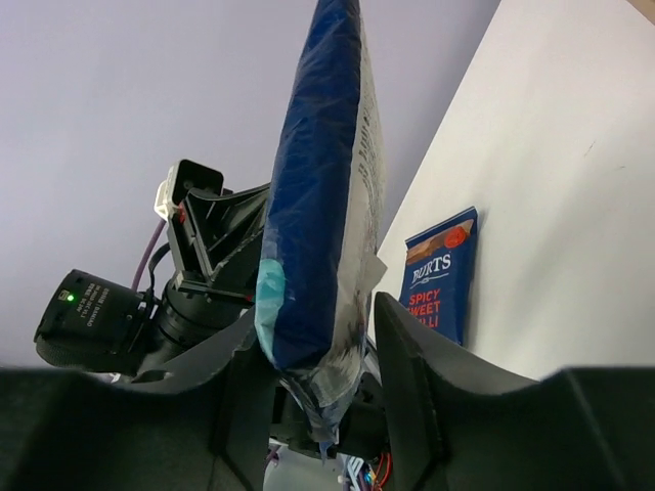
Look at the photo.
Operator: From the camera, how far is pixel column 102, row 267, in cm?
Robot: 67 centimeters.
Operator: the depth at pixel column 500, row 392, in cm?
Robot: 4 centimeters.
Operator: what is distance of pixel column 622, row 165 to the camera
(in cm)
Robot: 35 centimeters.
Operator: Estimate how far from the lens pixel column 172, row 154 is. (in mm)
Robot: 650 millimeters.
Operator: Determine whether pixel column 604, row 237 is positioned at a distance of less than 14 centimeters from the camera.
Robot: No.
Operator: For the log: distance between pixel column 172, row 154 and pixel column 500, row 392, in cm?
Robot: 69 centimeters.
